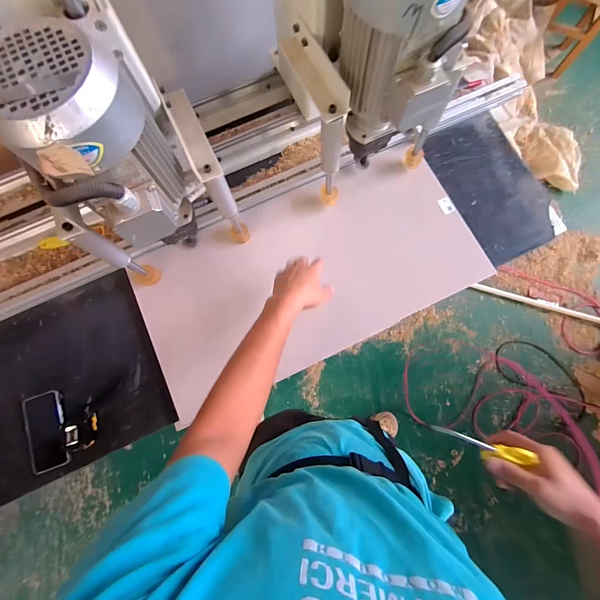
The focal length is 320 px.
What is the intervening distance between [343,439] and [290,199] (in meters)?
0.542

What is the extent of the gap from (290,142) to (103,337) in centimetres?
64.6

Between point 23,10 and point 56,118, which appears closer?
point 56,118

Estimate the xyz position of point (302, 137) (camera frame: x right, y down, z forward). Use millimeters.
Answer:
(7, -410, 795)

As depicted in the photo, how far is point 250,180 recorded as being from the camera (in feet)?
2.562

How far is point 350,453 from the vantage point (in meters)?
0.477

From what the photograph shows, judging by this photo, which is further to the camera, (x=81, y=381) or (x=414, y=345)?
(x=414, y=345)

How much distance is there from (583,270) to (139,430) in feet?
6.456

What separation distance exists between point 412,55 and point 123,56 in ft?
1.263

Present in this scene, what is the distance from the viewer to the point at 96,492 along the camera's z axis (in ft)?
4.479

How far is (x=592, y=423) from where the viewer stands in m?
1.374

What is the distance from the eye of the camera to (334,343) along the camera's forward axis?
4.848 feet

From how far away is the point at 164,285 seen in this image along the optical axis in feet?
2.345

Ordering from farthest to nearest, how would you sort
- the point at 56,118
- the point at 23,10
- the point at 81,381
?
the point at 81,381 → the point at 23,10 → the point at 56,118

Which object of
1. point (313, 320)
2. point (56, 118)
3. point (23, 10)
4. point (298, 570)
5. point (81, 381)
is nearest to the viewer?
point (298, 570)

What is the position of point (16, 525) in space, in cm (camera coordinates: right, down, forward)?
(-116.3, 92.6, 131.5)

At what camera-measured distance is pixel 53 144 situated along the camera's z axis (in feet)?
1.054

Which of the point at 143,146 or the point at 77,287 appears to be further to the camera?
the point at 77,287

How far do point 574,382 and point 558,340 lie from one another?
0.195 m

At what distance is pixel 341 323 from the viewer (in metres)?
1.478

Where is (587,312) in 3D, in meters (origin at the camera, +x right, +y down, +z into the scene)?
(1.363, 0.058, 1.494)

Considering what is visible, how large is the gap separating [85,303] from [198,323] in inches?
9.93

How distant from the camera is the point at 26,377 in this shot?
685mm
